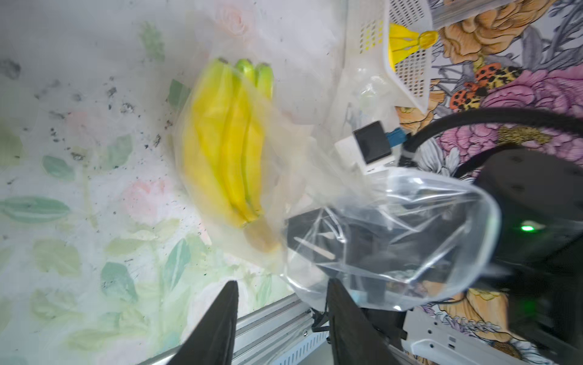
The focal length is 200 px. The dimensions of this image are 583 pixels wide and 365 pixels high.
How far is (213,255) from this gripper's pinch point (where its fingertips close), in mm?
193

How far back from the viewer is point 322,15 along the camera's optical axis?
1.305ft

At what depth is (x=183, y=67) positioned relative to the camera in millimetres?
226

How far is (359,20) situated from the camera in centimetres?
42.5

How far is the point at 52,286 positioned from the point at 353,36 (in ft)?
1.857

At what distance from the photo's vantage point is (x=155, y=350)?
21.8 centimetres

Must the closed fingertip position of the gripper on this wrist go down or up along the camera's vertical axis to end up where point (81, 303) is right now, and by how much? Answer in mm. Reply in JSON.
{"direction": "down", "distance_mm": 52}

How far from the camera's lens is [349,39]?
0.451 meters

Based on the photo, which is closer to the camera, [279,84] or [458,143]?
[279,84]

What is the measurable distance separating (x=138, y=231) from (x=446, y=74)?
0.861 m

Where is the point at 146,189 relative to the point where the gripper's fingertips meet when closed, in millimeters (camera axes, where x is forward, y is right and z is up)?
(111, -140, 38)

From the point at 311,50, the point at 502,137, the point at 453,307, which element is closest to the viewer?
the point at 311,50

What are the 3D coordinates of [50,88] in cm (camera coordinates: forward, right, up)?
(15.8, -18.2, 6.4)

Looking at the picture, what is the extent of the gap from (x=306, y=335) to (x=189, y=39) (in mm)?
487

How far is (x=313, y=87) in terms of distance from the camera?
15.26 inches

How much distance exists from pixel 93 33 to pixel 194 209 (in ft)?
0.568

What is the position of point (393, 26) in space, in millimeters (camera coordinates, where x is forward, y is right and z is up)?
(537, 285, 368)

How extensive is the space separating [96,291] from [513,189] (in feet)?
1.091

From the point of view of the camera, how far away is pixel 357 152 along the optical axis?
0.191 m

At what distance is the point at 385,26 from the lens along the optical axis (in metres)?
0.362

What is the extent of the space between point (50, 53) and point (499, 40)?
91.2 cm

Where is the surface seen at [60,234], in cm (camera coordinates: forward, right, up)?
(16.5, -18.2, -4.4)

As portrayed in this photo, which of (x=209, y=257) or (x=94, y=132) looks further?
(x=209, y=257)

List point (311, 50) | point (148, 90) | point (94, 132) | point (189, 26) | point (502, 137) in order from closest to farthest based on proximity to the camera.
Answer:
point (94, 132) < point (148, 90) < point (189, 26) < point (311, 50) < point (502, 137)

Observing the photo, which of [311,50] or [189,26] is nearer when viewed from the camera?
[189,26]

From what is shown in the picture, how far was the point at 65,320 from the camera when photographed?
6.67 inches

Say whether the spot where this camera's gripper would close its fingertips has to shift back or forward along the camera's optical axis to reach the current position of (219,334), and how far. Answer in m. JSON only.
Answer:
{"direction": "back", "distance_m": 0.028}
